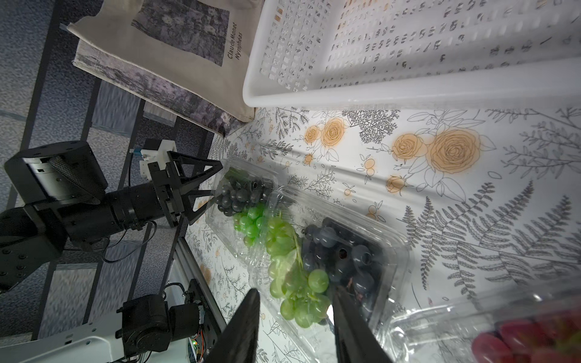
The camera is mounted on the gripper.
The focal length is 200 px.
Lining up with the white basket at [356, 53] — what's the left/right and up/down move for the gripper? I need it in inches.
=> right: 3.4 in, up: 4.4 in
By how much should the gripper move forward to bring its tips level with the white basket? I need it in inches.
=> 10.5 in
